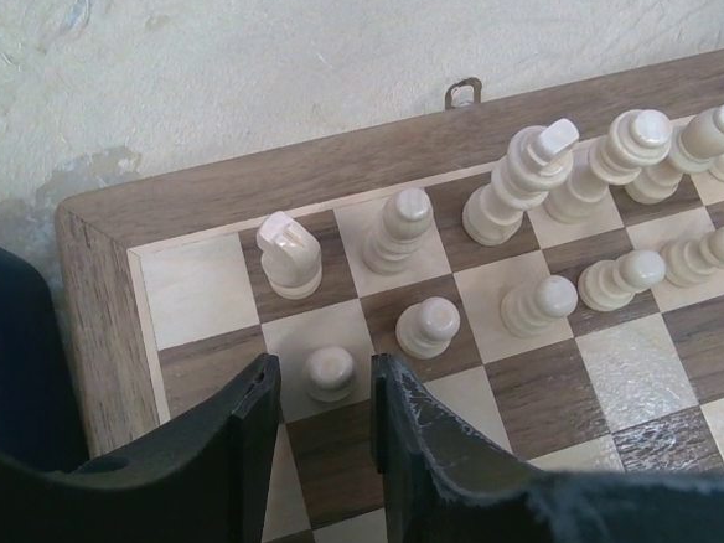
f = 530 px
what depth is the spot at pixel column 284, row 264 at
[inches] 5.3 in
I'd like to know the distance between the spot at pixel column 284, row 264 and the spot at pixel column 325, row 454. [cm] 5.7 cm
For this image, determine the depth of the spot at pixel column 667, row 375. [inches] 6.5 in
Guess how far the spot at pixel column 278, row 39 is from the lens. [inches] 8.4 in
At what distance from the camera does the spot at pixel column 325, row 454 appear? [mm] 151 mm
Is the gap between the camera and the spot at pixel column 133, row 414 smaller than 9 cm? no
